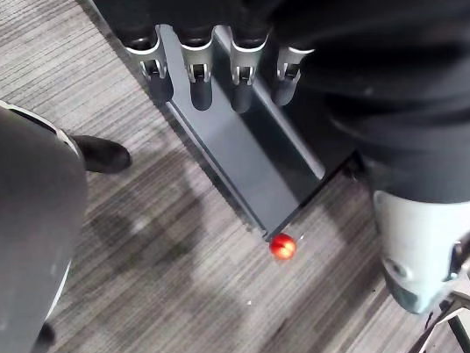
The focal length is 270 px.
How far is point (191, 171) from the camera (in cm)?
61.6
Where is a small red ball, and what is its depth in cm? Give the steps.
Position in the image: (283, 248)
Opposite edges: (269, 247), (296, 247)
Apparent span = 296 - 269 = 27 px
True span ≈ 6.6 cm
Depth = focal length × true span / apparent span = 270 × 6.6 / 27 = 66.0 cm
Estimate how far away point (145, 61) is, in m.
0.13
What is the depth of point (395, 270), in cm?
11.0
